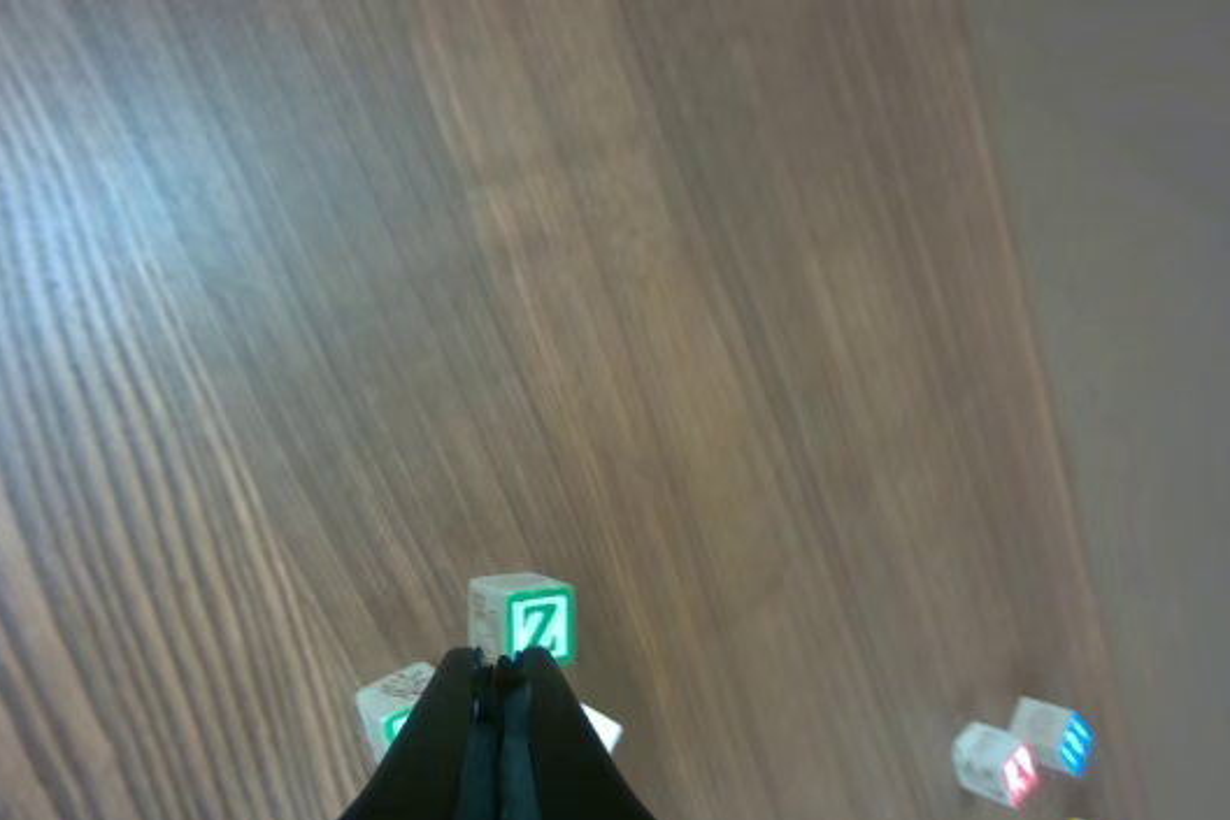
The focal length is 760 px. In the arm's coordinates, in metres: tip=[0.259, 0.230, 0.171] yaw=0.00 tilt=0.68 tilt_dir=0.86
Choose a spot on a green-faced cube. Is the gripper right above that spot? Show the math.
Green-faced cube: at (521, 605)
Where the gripper would land: (248, 535)
Offset right in the image ≈ 0.091 m
Offset up in the image ≈ -0.026 m
Image right, in the arm's axes = (cos(yaw), sin(yaw)) = (cos(0.00), sin(0.00)) = (1.000, 0.000)
Image up, in the arm's axes = (-sin(yaw), cos(yaw)) = (0.000, 1.000)
Move = offset right × image right + offset up × image up = 0.091 × (1.000, 0.000) + (-0.026) × (0.000, 1.000) = (0.091, -0.026) m
Goal = tip + move = (0.259, 0.230) + (0.091, -0.026) = (0.350, 0.204) m
Distance to move = √(0.091² + (-0.026)²) = 0.095 m
Lined up (within 0.02 m)? 0.095 ≥ 0.02, so no
